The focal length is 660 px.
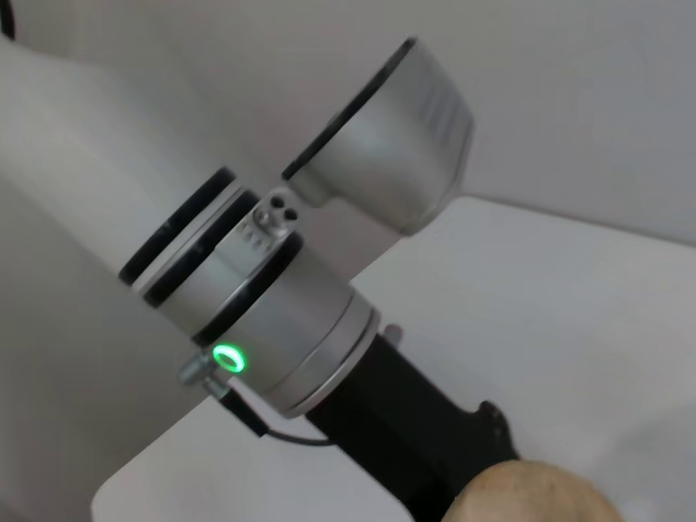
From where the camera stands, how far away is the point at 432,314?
68.9 cm

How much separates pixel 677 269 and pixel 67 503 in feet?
3.761

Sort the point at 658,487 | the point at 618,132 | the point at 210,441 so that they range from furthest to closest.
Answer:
the point at 210,441
the point at 618,132
the point at 658,487

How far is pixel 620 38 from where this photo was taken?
45.5 centimetres

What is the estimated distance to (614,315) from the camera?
547 mm

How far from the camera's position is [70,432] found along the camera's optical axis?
1.213m

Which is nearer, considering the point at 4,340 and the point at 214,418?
the point at 214,418

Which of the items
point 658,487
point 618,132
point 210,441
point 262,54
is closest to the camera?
point 658,487

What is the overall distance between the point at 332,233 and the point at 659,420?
0.763 meters

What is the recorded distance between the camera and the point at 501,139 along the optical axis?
67.1cm

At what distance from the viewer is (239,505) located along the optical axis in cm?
61.0

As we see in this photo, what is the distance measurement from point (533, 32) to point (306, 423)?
40.8 cm

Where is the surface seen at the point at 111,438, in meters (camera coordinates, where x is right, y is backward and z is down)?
(-0.441, -1.252, 0.330)

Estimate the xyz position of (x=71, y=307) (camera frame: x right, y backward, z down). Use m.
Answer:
(-0.467, -1.138, 0.079)

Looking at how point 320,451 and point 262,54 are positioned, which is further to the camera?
point 262,54

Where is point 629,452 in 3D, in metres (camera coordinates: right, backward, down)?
(0.185, -0.438, 0.126)

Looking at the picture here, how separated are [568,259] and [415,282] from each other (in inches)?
7.12

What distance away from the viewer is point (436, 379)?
1.979 feet

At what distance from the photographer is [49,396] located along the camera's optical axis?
1171mm

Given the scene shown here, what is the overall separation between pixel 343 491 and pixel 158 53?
855mm

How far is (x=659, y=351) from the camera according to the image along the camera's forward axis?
0.492m

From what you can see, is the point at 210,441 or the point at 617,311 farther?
the point at 210,441
